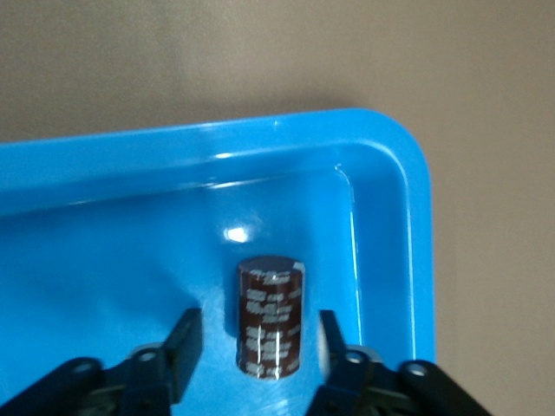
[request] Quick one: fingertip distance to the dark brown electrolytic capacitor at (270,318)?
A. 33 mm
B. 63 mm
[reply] A. 33 mm
